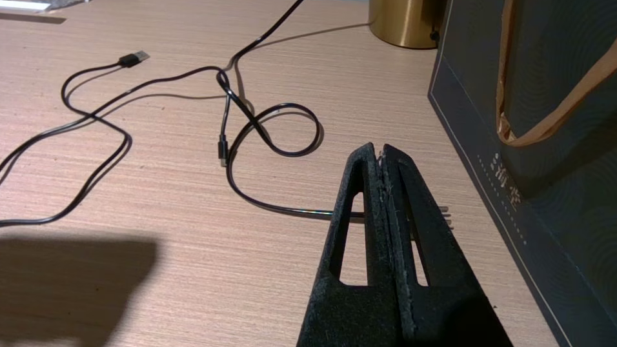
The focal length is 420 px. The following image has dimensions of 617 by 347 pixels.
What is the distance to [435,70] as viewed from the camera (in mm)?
374

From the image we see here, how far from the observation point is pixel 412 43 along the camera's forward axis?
47.0 cm

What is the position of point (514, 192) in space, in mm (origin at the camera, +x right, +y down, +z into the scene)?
(140, 13, 273)

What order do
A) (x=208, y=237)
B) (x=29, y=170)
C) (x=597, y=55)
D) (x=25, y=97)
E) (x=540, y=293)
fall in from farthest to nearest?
(x=25, y=97), (x=29, y=170), (x=208, y=237), (x=540, y=293), (x=597, y=55)

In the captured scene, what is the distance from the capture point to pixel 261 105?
1.371 ft

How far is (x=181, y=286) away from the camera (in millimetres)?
288

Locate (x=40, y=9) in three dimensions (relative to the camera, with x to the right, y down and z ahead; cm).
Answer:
(-32.6, -20.1, 53.8)

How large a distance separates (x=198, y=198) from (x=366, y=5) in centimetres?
36.0

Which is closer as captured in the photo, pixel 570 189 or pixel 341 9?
pixel 570 189

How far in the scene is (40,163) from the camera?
381 millimetres

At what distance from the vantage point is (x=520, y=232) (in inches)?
10.76

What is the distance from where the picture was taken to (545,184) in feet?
0.776

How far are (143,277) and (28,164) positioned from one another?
0.172 metres

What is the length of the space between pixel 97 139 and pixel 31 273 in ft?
0.447

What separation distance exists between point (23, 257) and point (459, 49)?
1.177 ft

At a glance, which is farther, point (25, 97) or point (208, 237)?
point (25, 97)

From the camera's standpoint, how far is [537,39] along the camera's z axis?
0.220 m

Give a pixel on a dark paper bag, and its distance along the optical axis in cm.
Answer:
[606,164], 18.6 cm
